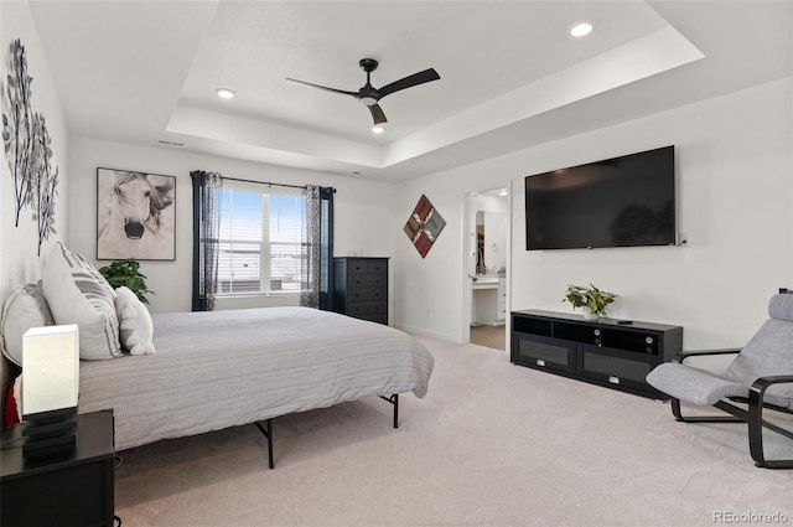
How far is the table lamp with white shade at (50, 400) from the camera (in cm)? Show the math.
Edge pixels: (50, 325), (50, 456)
Physical size ~ 38.3 cm
Size in the image = 456 - 325 = 131 px
Focal length ~ 410 px
Distance = focal length * physical size / size in the image = 410 * 38.3 / 131 = 119.9 cm
